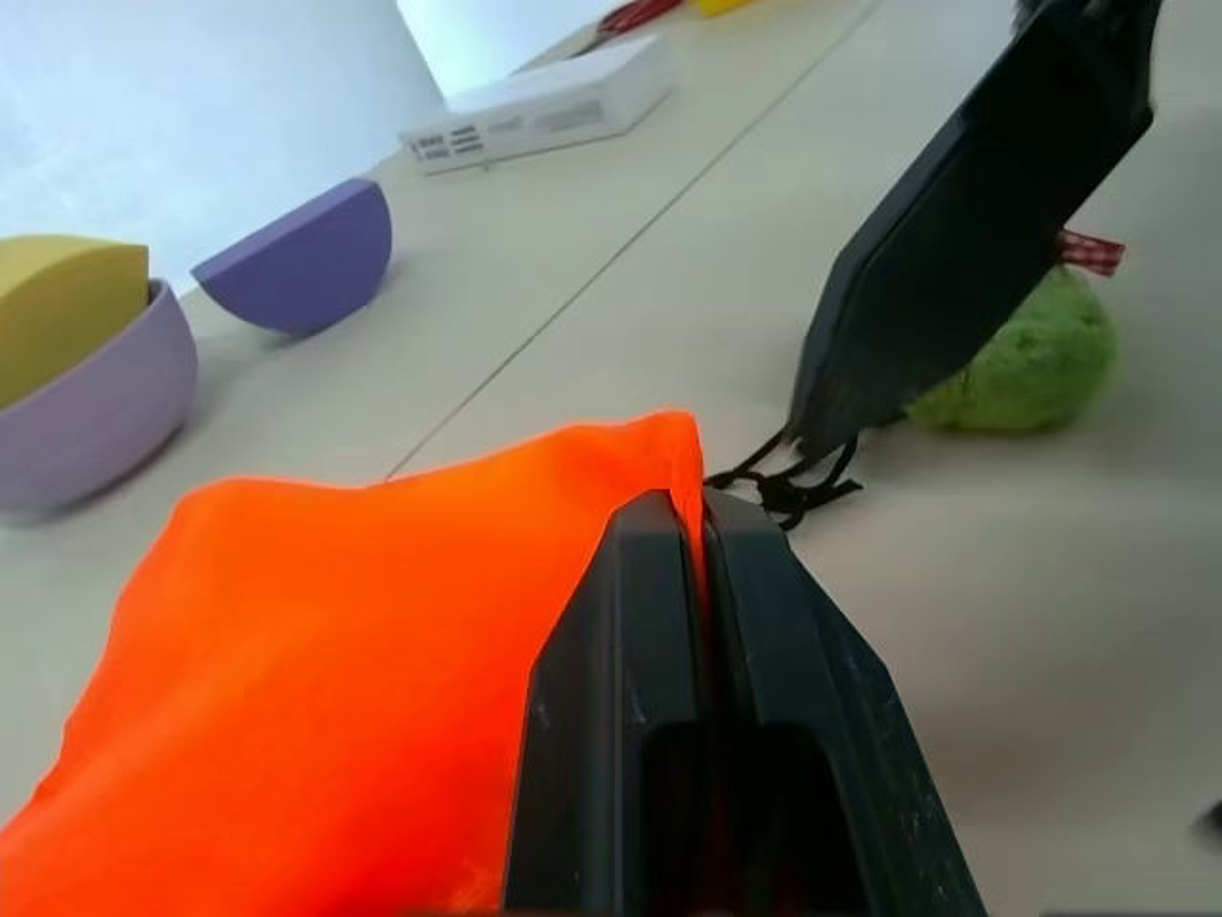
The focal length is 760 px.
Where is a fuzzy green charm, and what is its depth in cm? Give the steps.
Location: (1045, 363)
Edges: (973, 429), (1100, 308)
Span in pixels = √((1100 − 973)² + (429 − 308)²) = 175 px
Actual span ≈ 3.6 cm
Distance from the camera = focal length × actual span / span in pixels = 760 × 3.6 / 175 = 15.6 cm
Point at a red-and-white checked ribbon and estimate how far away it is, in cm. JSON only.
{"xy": [1089, 253], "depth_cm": 16.0}
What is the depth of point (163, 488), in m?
0.327
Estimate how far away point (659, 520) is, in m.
0.081
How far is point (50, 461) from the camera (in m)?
0.323
